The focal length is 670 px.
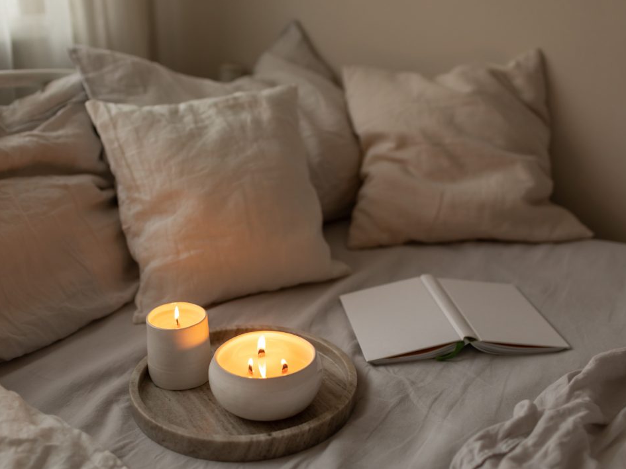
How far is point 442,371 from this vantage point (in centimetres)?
103

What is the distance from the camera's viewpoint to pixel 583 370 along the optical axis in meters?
0.90

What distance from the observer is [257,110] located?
1.33 meters

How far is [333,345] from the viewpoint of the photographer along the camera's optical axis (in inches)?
41.1

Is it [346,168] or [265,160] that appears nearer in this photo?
[265,160]

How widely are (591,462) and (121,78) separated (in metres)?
1.11

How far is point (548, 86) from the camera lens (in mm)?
1699

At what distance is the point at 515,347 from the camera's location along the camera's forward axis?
108 centimetres

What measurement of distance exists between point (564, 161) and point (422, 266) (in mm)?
570

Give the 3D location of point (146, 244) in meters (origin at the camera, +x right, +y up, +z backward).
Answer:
(-0.30, -0.02, -1.21)

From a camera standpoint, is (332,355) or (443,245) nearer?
(332,355)

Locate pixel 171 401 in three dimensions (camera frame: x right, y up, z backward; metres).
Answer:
(-0.19, -0.23, -0.90)

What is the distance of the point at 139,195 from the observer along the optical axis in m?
1.23

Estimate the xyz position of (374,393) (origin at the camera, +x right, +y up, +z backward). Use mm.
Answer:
(88, -228, -961)

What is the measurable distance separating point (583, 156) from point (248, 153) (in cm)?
91

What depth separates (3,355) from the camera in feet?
3.29

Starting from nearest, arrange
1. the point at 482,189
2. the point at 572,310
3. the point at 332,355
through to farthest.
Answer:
1. the point at 332,355
2. the point at 572,310
3. the point at 482,189

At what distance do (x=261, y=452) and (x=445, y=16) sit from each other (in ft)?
4.34

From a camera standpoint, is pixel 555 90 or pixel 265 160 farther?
pixel 555 90

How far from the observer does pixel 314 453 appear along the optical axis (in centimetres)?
83

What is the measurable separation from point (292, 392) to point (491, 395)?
12.2 inches

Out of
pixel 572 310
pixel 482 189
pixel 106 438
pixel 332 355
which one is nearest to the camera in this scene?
pixel 106 438

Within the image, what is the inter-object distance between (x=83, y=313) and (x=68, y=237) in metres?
0.14
